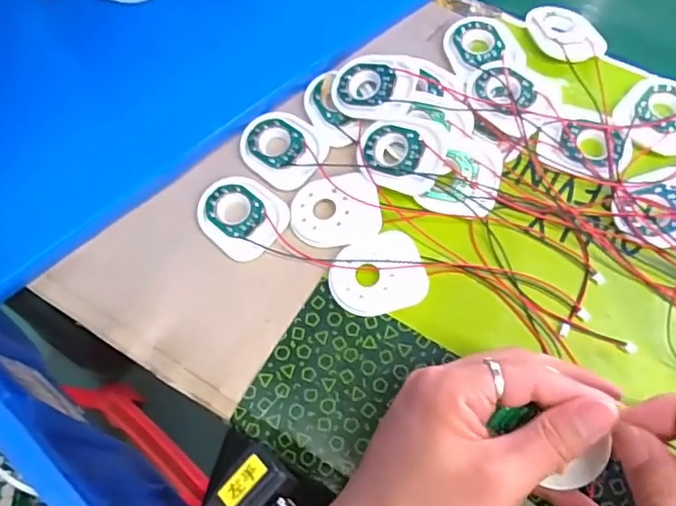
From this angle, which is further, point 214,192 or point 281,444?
point 214,192

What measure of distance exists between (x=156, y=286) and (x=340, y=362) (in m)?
0.12

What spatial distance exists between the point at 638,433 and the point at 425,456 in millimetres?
93

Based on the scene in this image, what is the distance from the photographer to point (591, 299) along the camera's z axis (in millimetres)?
343

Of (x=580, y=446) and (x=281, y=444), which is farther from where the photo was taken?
(x=281, y=444)

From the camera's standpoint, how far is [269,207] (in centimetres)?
37.3

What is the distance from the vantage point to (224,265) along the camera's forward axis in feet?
1.19

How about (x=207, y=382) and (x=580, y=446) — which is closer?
(x=580, y=446)

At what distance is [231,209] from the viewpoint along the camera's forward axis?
0.37 m

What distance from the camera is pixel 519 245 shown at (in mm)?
358

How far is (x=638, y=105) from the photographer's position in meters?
0.38

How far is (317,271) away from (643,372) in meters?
0.20

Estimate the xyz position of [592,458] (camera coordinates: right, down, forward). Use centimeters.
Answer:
(12.3, 9.9, 27.8)

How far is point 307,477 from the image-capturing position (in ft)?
1.04

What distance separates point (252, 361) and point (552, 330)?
178mm

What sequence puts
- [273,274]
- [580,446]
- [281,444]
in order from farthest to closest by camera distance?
[273,274], [281,444], [580,446]

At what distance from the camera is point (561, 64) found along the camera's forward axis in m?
0.39

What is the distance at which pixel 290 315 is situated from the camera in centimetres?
35.0

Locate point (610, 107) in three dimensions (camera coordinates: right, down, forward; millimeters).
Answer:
(180, -96, 380)

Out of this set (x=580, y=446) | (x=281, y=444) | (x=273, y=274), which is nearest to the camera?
(x=580, y=446)

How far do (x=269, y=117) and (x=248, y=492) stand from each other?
243 mm

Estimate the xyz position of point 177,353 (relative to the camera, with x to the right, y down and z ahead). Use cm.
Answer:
(-9.7, 6.0, 34.5)

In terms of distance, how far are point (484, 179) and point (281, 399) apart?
182mm
